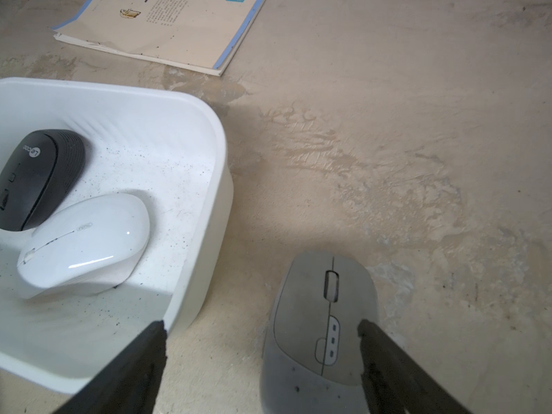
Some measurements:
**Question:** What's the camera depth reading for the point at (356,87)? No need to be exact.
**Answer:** Estimated at 229 millimetres.

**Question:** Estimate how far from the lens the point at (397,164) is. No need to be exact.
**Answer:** Its depth is about 199 millimetres.

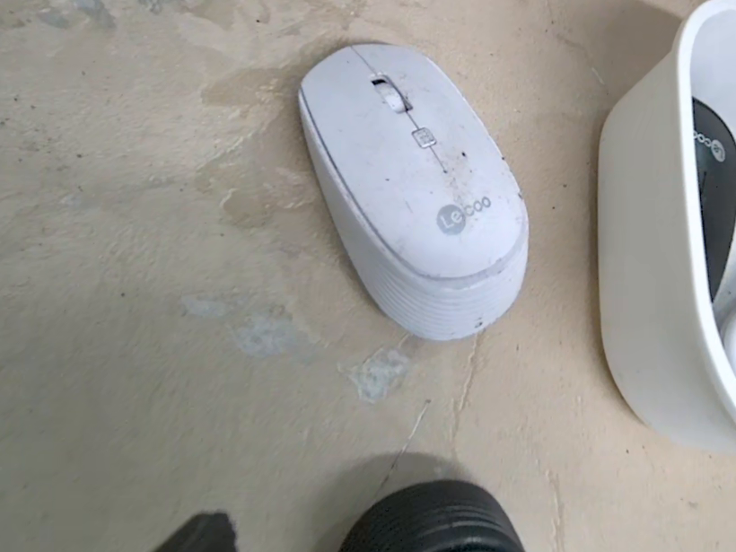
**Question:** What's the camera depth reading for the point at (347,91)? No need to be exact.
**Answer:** Estimated at 195 millimetres.

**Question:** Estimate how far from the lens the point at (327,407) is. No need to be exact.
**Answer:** Its depth is about 190 millimetres.

